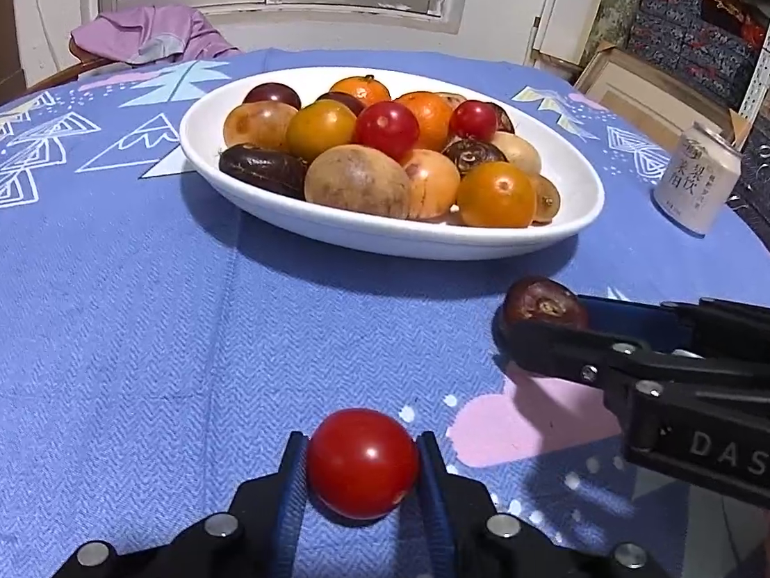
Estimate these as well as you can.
**Question:** Set the gripper width for the cherry tomato located at <361, 463>: how wide is it (m)? A rough figure will do.
**Answer:** About 0.03 m.

**Question:** Between the blue tablecloth located at <89, 381> and the drink can located at <696, 177>, which is further from where the shot was taken?
**Answer:** The drink can.

